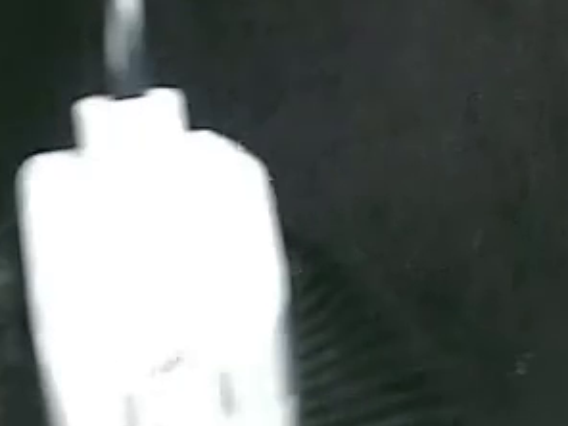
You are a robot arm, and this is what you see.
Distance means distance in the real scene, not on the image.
Between the spot at pixel x=507, y=10 and the spot at pixel x=160, y=190, the distance is 3.3in.
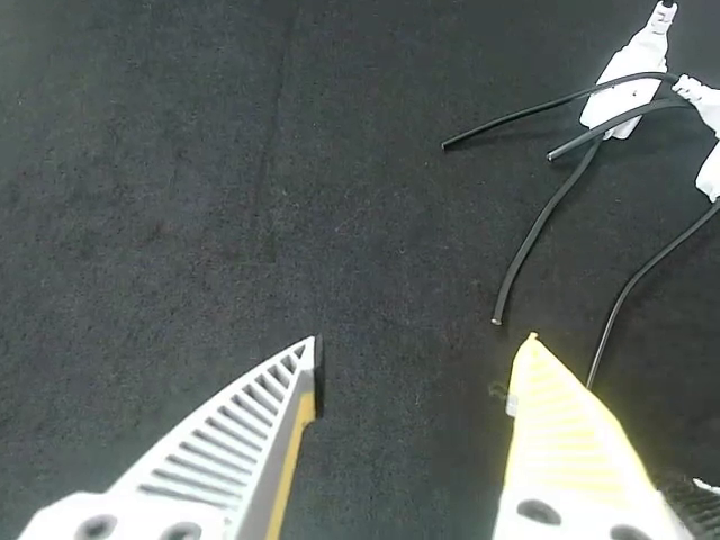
Between the spot at pixel x=387, y=125 and the spot at pixel x=266, y=41, the distance is 4.0in.
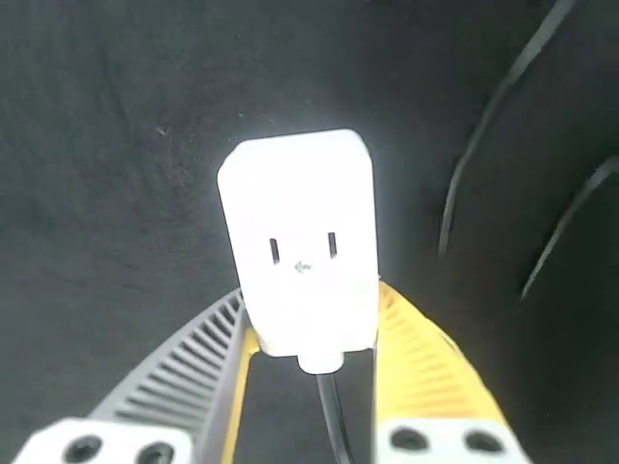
Between the spot at pixel x=106, y=187 and the spot at pixel x=263, y=38, the distance is 3.6in.
